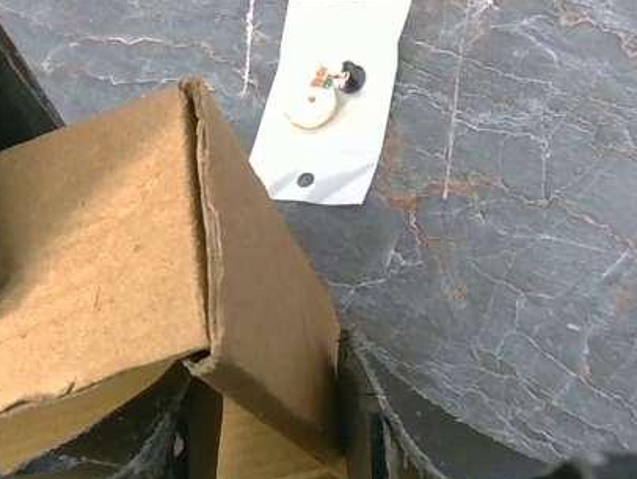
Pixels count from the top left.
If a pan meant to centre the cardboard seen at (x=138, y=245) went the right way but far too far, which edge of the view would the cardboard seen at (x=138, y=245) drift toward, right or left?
Right

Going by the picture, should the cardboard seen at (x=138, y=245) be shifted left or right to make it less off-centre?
Right

